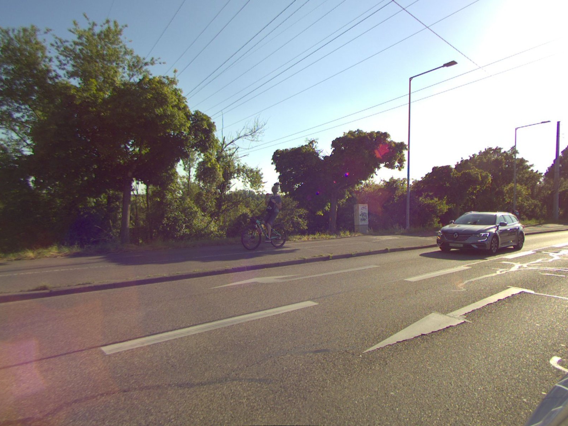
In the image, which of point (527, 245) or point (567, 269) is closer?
point (567, 269)

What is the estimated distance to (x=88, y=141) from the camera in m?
9.27

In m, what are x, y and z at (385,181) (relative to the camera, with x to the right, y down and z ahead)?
(7.23, -2.17, 25.08)

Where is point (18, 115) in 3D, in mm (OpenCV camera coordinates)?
(-8645, -3042, 11430)

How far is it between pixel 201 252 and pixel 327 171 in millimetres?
8208

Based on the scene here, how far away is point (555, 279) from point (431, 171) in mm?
17419

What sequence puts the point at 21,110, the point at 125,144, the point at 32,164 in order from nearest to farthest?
the point at 32,164 → the point at 125,144 → the point at 21,110

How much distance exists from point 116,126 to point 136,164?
3.91 feet

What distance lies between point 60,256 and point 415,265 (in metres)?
9.02

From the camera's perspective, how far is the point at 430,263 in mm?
9659

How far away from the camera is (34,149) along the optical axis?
8743mm

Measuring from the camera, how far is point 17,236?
482 inches

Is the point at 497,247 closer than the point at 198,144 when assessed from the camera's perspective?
No

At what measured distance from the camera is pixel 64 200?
40.7ft

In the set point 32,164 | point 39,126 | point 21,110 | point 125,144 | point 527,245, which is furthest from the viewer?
point 527,245

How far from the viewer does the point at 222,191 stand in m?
18.4

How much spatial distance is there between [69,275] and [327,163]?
10.7 m

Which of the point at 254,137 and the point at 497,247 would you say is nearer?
the point at 497,247

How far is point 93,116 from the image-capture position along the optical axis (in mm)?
8571

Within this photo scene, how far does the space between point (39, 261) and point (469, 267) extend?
33.8 feet

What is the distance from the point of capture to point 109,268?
7561mm

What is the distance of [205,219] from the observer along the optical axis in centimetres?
1595

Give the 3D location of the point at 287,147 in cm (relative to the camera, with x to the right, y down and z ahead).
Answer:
(16, -278, 1549)
